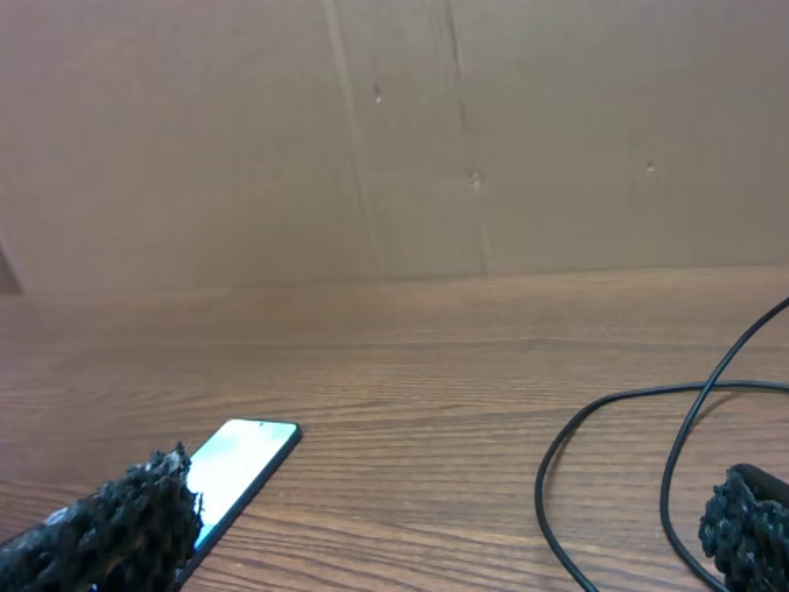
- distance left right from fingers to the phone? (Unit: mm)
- 169 millimetres left
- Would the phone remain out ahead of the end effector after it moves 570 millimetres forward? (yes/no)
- No
